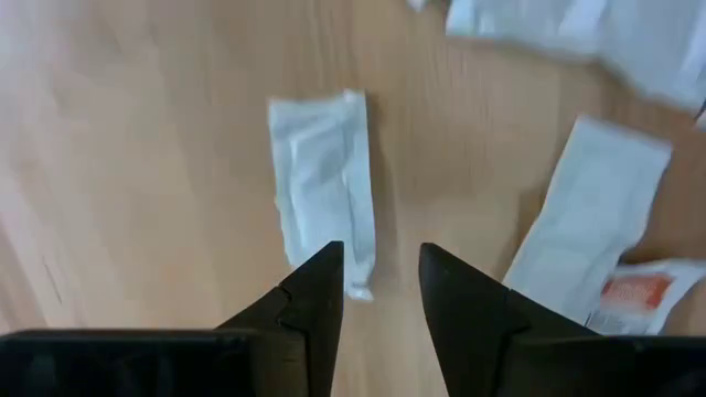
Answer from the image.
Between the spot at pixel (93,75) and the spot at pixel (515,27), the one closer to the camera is the spot at pixel (515,27).
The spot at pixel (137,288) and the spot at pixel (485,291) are 15.3 centimeters apart.
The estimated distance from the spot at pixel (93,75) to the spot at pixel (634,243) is 21.0 centimeters.
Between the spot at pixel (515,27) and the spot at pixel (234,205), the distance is 11.7 centimeters.
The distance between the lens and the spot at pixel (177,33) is 12.5 centimeters.
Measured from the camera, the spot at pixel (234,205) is 14.3 centimeters away.
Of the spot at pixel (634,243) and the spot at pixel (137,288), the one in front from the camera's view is the spot at pixel (634,243).
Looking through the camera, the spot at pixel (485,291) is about 7.4 centimeters away.
